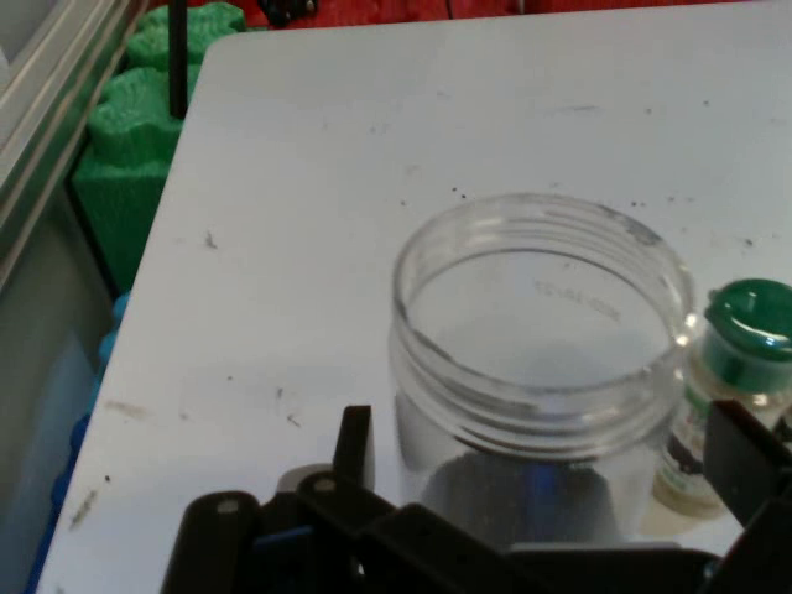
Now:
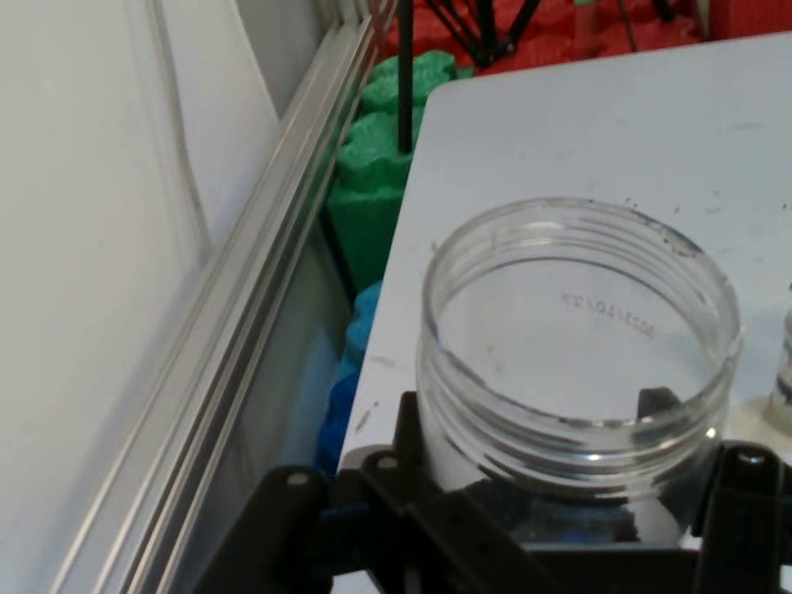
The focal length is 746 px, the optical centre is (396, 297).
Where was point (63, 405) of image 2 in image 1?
out of view
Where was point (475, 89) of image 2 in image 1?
[267, 45]
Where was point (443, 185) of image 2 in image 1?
[224, 158]
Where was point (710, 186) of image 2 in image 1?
[547, 174]
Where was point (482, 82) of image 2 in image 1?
[275, 37]
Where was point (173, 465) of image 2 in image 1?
out of view
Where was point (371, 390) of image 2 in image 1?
[104, 451]
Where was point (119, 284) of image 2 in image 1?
out of view
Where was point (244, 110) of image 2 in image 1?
out of view
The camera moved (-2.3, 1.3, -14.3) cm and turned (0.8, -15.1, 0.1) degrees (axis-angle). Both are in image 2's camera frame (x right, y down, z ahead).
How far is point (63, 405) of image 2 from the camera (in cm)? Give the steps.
Same point in image 1: out of view, so can't triangulate
Depth by eye ≈ 54.0 cm
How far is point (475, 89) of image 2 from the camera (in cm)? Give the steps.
Same point in image 1: (267, 45)
Lens distortion: small
With the camera's turn undone = (267, 45) rotated by (-0.8, 15.1, -0.1) degrees = (465, 59)
Disparity in y = 59 − 89 = -30 px
Pixels from centre = 59 − 297 = -238 px
Depth = (focal length × move down − pixels from centre × move ahead) / disparity = (746 × 1.3 − (-238) × (-14.3)) / (-30) = (969.8 − 3403.4) / (-30) = -2433.6 / (-30) = 81.1 cm
